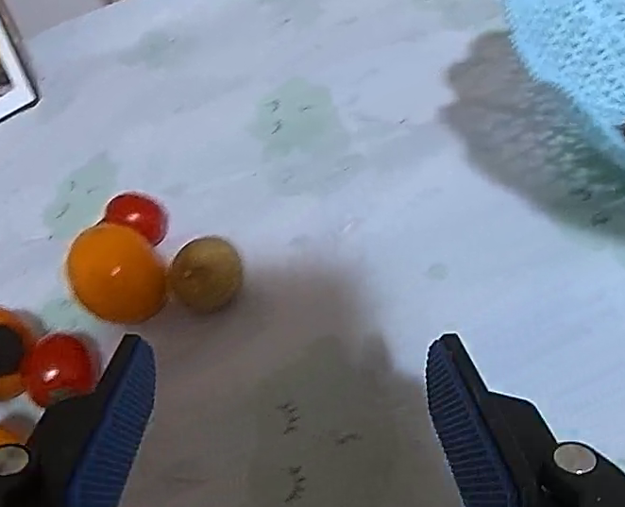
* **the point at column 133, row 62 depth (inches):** 16.5
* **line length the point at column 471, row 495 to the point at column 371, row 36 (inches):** 12.3
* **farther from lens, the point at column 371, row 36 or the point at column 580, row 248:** point at column 371, row 36
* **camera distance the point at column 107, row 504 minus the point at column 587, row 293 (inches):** -3.6
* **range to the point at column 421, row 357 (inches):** 6.9
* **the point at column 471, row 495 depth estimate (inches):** 3.5
